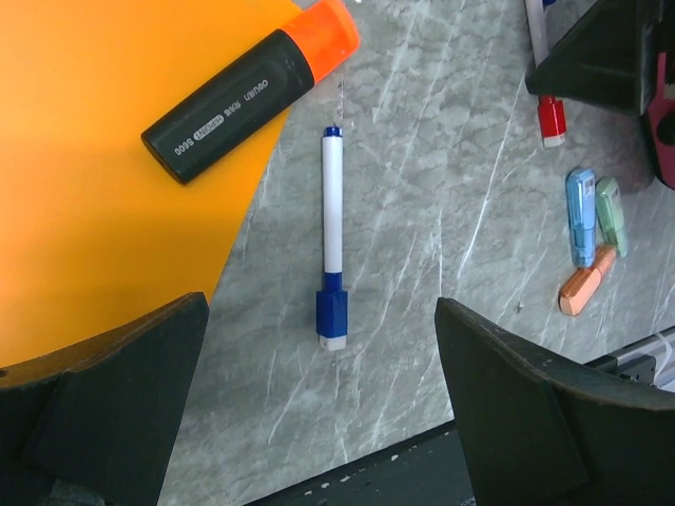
If the robot picked up the marker at [331, 299] and carried it over to the orange-and-black highlighter at [268, 78], would it move up or down in the image? up
Should the orange notebook at [107, 239] go down or up in the frame in order to reach the orange-and-black highlighter at [268, 78]? up
If the robot picked up the marker at [331, 299], would it need to carry it left or right to reach the orange notebook at [107, 239]? left
keeping the gripper still, which horizontal direction in the frame should the orange-and-black highlighter at [268, 78] go to line up with it? right
